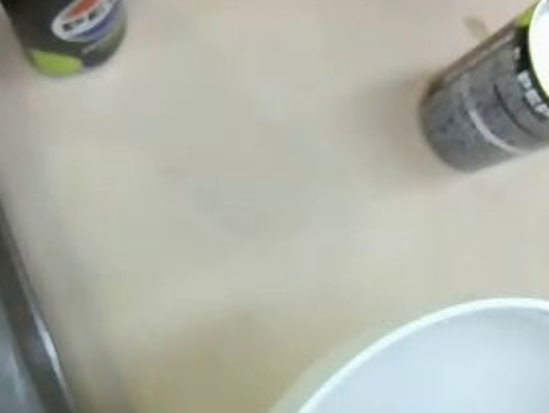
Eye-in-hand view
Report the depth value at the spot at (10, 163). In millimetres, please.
296
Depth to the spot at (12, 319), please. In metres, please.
0.291
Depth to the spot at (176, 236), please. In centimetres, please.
31.3
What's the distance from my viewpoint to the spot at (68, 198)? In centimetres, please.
30.2
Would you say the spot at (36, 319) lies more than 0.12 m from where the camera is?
yes
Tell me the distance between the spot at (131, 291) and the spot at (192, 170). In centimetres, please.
6.0
